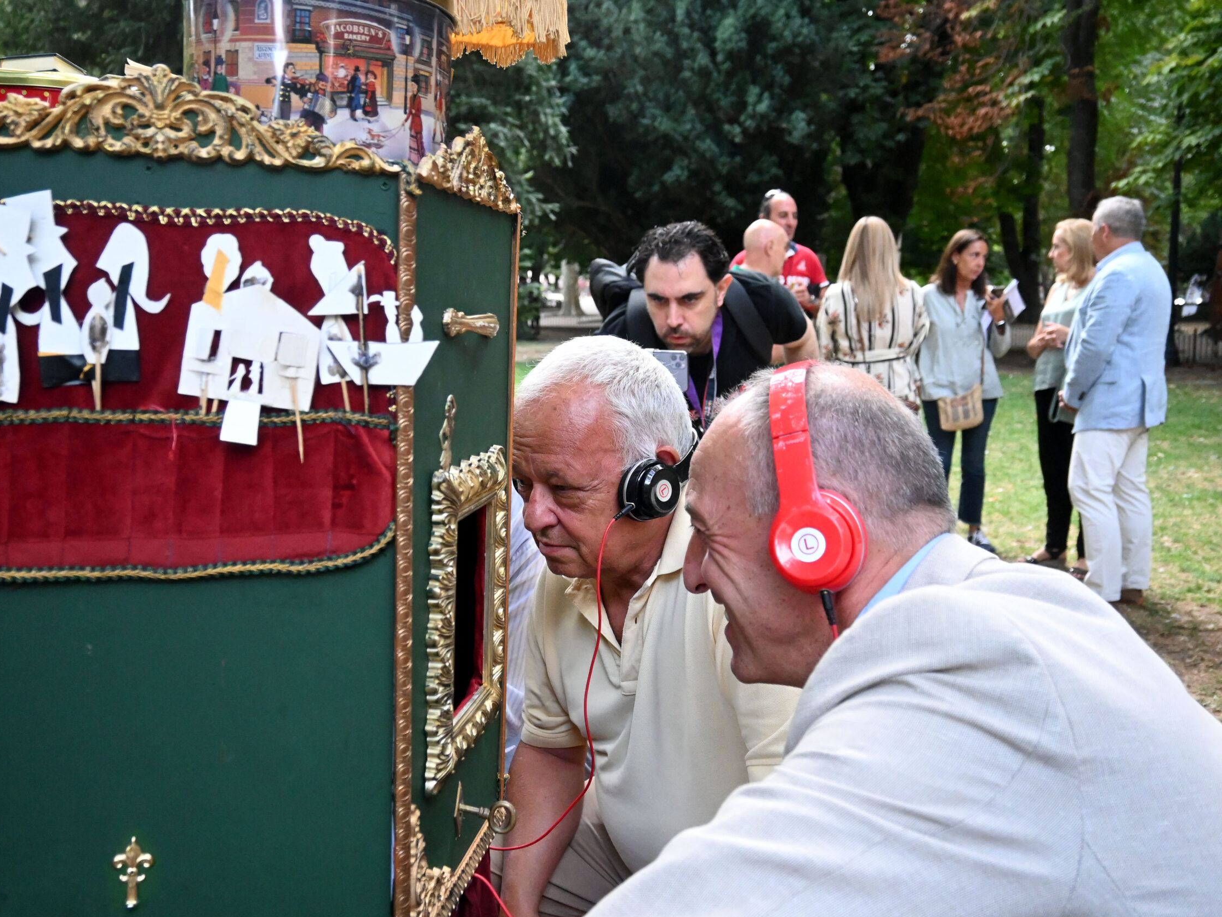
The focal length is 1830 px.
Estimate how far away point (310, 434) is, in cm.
152.6
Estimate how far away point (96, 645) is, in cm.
149.1
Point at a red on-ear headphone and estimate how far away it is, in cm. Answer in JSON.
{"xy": [803, 505], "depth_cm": 144.9}
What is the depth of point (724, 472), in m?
1.533
